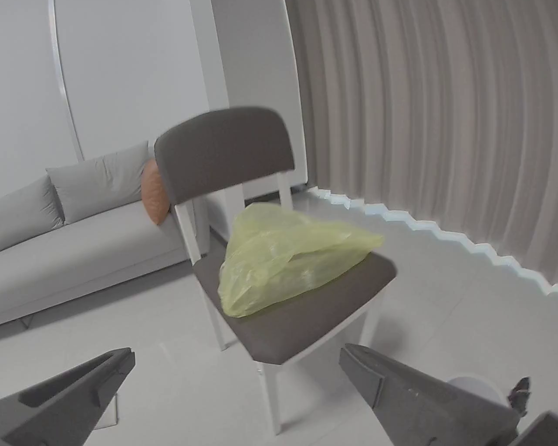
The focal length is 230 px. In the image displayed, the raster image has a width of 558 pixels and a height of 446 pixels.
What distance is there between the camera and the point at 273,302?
38.8 cm

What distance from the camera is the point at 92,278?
2.798 feet

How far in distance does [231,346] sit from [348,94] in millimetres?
1903

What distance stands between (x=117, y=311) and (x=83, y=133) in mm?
1322

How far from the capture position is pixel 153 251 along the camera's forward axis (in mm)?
986

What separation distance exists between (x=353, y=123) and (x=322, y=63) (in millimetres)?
632

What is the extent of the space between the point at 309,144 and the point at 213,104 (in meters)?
1.400

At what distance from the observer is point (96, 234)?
890 millimetres

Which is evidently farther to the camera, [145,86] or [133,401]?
[145,86]

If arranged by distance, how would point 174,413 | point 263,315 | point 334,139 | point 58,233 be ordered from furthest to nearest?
1. point 334,139
2. point 58,233
3. point 174,413
4. point 263,315

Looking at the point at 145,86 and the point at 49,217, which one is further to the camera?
the point at 145,86

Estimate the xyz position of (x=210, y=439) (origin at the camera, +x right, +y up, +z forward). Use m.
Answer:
(-0.164, -0.622, 0.457)

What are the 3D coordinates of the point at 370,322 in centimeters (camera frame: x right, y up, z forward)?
(25.7, -26.3, 57.1)

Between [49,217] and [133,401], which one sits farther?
[49,217]

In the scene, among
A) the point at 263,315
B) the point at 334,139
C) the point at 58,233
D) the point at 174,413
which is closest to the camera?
the point at 263,315

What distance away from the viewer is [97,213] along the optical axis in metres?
1.171

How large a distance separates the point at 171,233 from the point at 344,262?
866 mm

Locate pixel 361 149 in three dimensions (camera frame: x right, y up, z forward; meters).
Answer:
(0.694, 0.609, 1.836)

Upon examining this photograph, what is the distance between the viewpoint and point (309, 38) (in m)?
1.768

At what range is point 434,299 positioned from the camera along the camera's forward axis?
92.8 centimetres

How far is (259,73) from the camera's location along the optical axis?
1.851m

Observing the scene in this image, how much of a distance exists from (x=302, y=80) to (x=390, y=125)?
1.019 m

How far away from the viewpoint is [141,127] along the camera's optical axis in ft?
4.743
